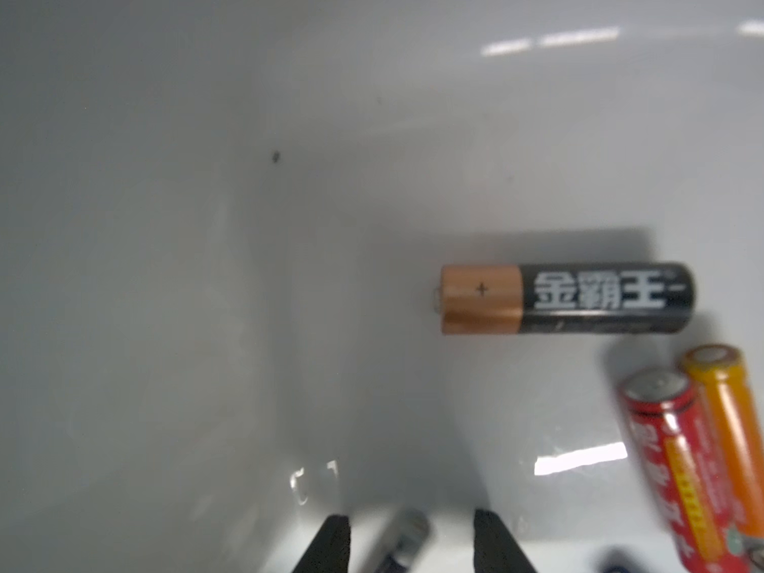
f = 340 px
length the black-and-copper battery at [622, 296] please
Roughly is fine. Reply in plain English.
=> Probably 47 millimetres.
